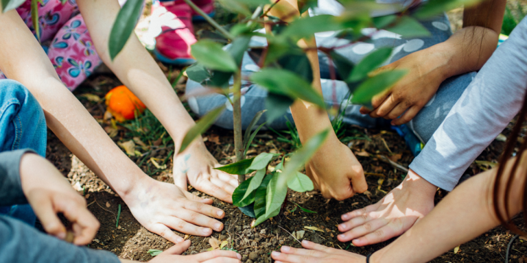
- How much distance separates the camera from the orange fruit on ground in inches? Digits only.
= 23.7
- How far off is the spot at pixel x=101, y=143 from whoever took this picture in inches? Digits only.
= 17.4
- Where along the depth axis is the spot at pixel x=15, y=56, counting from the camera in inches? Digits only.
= 17.0
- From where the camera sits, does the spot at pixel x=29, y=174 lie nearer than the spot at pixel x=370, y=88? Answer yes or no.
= No
